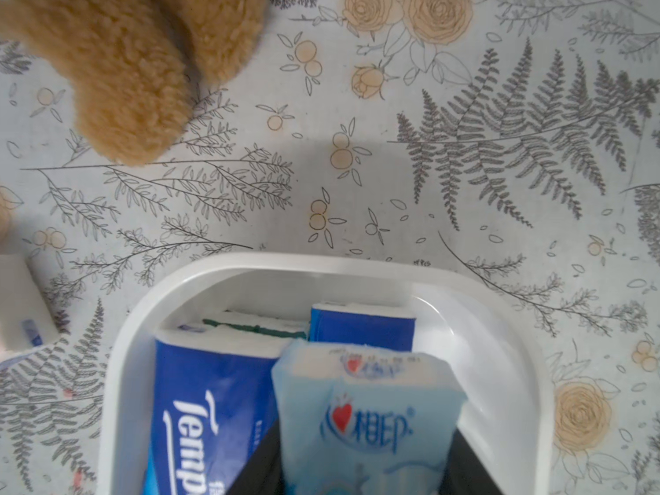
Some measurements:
If I drew a straight line from the spot at x=356, y=213 to the spot at x=474, y=268, how long would it be, in cm? Leave out the unit.
7.5
How far back from the lens is the spot at x=474, y=268, in cm? Leave out the unit.
16.3
Where along the depth axis is the spot at x=138, y=162, counting from the camera, in cm? Leave out the unit.
17.4
How far does the spot at x=222, y=390 lie from the point of view of this shot, in cm? Leave out the unit.
11.4
Measure the spot at x=138, y=162 to the spot at x=222, y=390, straight line. In cm, please. Leave out the unit.
12.7
At what distance from the camera does the spot at x=123, y=16 appear, in cm? Leave out the unit.
12.3
How far is the spot at x=430, y=248 from where the picture was taken, in cm? Leave out the unit.
16.6
Estimate the distance from the camera to the spot at x=327, y=237. In cm, please. Leave out the unit.
17.3
